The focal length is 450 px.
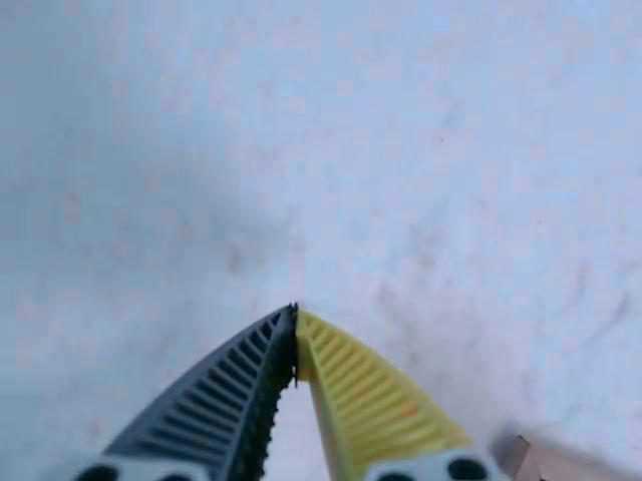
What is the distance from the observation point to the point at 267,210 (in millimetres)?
155

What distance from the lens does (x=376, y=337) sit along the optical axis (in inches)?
6.21

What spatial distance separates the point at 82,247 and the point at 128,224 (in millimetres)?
17

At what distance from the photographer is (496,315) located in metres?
0.160

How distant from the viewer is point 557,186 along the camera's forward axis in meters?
0.160

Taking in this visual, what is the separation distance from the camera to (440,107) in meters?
0.157

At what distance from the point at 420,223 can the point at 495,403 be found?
0.226ft

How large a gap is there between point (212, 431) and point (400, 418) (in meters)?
0.036

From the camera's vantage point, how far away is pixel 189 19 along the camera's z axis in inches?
5.98

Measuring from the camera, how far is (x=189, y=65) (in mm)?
152

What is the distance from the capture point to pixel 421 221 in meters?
0.158

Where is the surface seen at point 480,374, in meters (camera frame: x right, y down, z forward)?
(0.057, 0.047, 0.160)

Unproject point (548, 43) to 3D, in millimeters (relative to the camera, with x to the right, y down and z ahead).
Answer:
(80, -69, 159)

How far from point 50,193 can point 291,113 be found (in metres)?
0.084

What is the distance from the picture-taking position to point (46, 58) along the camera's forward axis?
0.490 feet

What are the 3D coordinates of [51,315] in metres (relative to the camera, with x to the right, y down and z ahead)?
(-0.090, 0.024, 0.152)

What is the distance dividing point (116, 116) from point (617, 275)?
0.182 meters

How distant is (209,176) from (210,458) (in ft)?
0.322
